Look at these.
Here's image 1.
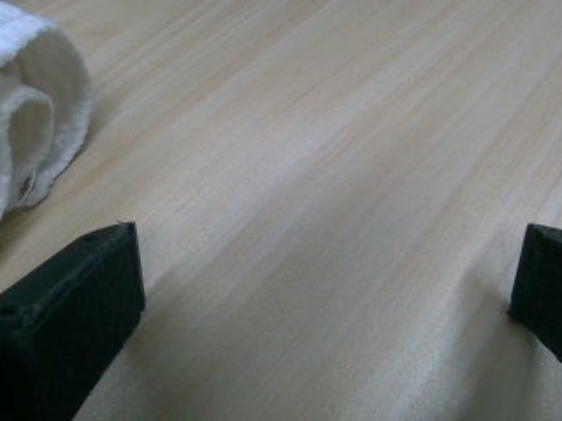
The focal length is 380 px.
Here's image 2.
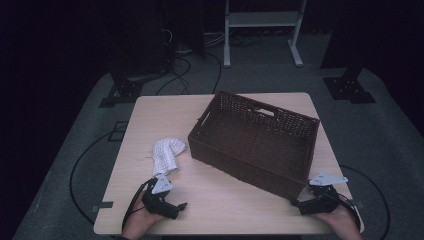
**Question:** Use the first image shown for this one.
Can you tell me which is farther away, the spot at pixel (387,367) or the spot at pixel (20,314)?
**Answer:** the spot at pixel (387,367)

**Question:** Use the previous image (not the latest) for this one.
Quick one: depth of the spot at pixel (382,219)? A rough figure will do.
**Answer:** approx. 11cm

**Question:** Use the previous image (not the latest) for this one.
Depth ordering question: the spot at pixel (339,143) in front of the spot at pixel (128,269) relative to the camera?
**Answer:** no

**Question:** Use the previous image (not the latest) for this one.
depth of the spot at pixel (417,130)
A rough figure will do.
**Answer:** approx. 12cm

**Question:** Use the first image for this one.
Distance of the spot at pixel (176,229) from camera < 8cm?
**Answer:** no

